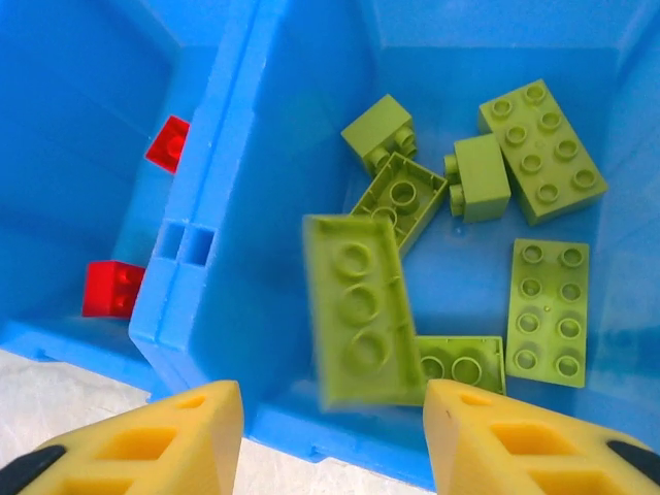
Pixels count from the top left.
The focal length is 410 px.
(1) Alignment to the green-filled container at <433, 41>, two components please: lateral and vertical. In millimetres, please.
Solution: Right: 60mm / up: 77mm.
(2) How far is the green-filled container at <433, 41> in front of your fingers, counting only the gripper's forward direction? In millimetres, please.
Solution: About 193mm.
